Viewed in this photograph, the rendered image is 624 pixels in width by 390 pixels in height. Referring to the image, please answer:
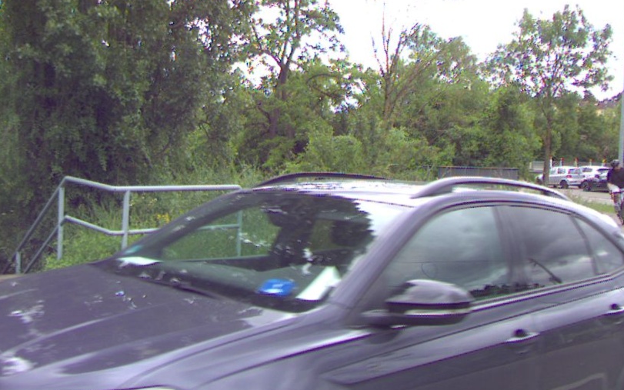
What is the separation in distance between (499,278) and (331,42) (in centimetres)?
2899

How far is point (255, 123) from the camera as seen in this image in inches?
1314

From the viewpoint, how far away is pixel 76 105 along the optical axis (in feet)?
36.0

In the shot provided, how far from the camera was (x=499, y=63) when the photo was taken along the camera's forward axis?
4020 centimetres

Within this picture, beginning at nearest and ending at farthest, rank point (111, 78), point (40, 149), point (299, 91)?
point (111, 78) → point (40, 149) → point (299, 91)

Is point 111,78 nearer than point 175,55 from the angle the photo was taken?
Yes

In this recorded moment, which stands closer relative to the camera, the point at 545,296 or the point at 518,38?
the point at 545,296

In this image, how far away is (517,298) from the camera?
320 cm

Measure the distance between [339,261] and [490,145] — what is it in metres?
24.6

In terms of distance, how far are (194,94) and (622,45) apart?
27.7 metres

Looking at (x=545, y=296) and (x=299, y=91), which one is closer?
(x=545, y=296)

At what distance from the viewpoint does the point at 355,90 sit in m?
33.3

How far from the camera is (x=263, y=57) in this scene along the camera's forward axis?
110 ft

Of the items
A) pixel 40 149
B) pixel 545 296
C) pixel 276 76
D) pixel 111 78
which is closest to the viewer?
pixel 545 296

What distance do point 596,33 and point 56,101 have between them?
35042mm

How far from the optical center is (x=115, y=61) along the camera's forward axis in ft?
34.1

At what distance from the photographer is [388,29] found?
29407mm

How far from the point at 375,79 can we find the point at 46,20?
21044mm

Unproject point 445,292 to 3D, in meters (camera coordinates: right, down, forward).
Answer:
(0.49, 0.35, 3.07)

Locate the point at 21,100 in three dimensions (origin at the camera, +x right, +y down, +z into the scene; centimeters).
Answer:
(-426, -135, 1063)

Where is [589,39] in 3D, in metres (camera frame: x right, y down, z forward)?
(13.66, -7.60, 41.73)

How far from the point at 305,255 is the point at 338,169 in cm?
1281

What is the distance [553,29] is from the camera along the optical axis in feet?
130
